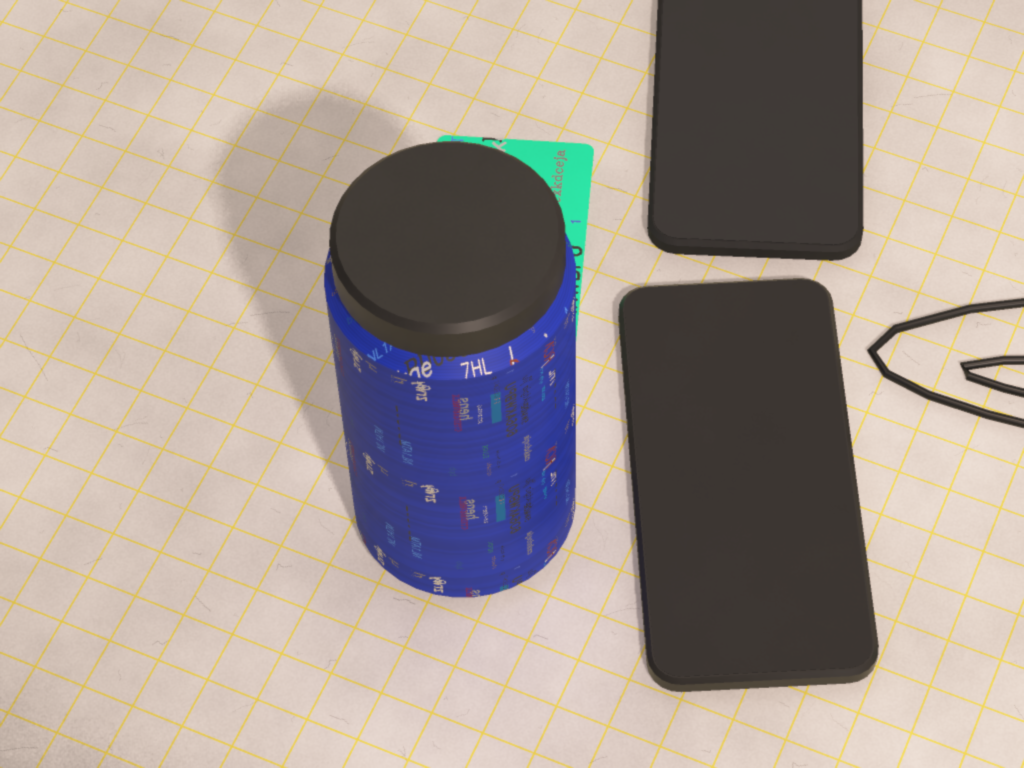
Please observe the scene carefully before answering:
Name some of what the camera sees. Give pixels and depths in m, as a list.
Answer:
- jar [455, 365]: 0.741 m

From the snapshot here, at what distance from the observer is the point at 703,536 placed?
2.804 ft

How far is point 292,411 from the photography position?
2.925 ft

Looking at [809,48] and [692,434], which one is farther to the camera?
[809,48]

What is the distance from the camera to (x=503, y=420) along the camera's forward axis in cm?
76.5

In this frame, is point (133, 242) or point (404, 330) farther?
point (133, 242)

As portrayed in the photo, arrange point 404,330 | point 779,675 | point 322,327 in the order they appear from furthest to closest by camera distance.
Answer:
point 322,327, point 779,675, point 404,330

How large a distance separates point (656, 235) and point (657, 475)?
93mm

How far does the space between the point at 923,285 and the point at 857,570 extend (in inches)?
4.54

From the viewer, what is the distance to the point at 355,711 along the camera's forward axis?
83.4cm

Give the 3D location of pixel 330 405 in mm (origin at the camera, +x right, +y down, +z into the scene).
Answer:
(-59, 7, 892)

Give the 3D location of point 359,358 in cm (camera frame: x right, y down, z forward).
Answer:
(-4.1, -0.7, 75.2)

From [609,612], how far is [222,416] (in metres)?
0.143

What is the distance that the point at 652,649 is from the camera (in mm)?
834

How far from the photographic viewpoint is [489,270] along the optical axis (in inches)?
29.00

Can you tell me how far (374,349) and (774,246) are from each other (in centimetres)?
21.2

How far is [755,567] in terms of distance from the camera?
0.848 metres

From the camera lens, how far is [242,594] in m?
0.856
